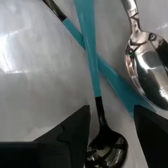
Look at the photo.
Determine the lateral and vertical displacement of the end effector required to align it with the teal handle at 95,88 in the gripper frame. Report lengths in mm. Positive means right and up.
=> [-11, 16]
